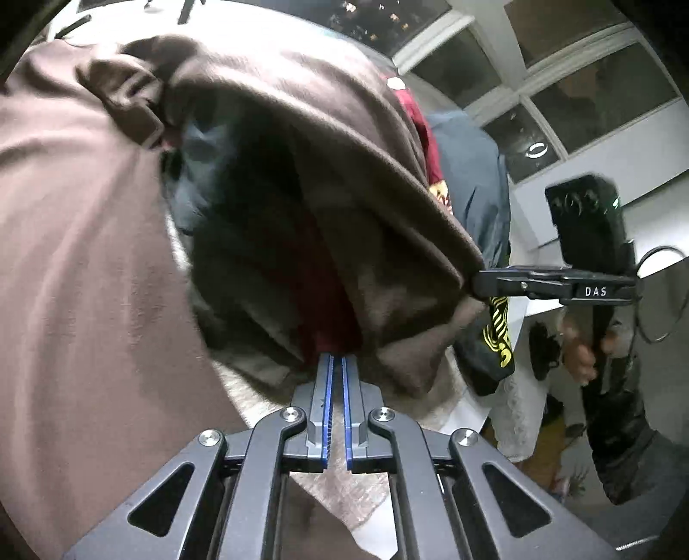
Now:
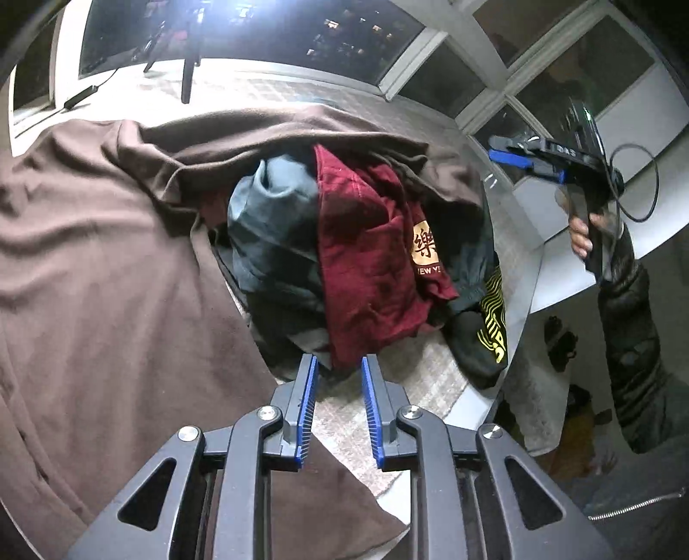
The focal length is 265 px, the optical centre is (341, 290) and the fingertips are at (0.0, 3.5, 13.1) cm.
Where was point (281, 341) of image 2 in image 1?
[234, 312]
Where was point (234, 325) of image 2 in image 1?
[165, 278]
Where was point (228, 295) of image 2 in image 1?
[166, 237]
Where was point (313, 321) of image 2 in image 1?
[279, 290]
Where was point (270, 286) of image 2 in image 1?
[220, 229]
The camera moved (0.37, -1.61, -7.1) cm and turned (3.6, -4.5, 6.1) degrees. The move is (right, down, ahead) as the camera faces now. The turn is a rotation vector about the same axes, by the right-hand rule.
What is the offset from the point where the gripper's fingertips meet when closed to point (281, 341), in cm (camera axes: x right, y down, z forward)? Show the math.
In image 1: (234, 312)
Lens distortion: too large to triangulate
Depth by eye ≈ 20.0 cm
Right of the camera ≈ -4.7 cm
Down from the camera ≈ 4.0 cm
Offset = (right, down, depth) - fingertips = (-4.7, 4.0, 20.0) - (0.0, 3.5, 13.1) = (-4.7, 0.5, 6.9) cm
Would the fingertips close on that exact spot? no
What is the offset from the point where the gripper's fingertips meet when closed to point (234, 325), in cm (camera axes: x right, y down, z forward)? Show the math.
In image 1: (165, 278)
Lens distortion: too large to triangulate
Depth by eye ≈ 18.4 cm
Right of the camera ≈ -7.9 cm
Down from the camera ≈ 2.6 cm
Offset = (right, down, depth) - fingertips = (-7.9, 2.6, 18.4) - (0.0, 3.5, 13.1) = (-7.9, -0.9, 5.3) cm
Would the fingertips close on that exact spot? no
